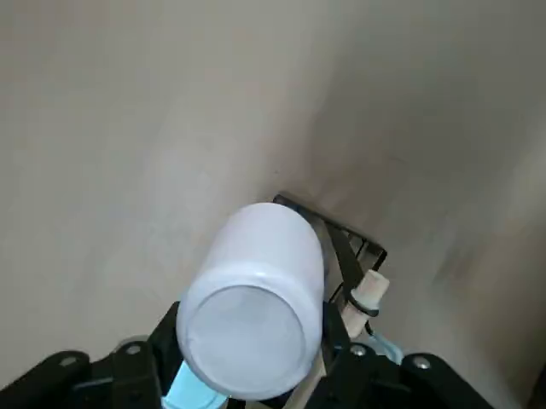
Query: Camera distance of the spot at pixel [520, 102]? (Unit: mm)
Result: Approx. 329 mm
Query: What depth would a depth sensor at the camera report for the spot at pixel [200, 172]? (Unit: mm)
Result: Approx. 350 mm
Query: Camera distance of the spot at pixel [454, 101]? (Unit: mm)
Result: Approx. 331 mm
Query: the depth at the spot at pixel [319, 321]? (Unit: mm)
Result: Approx. 124 mm
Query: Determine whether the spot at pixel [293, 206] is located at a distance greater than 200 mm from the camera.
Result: Yep
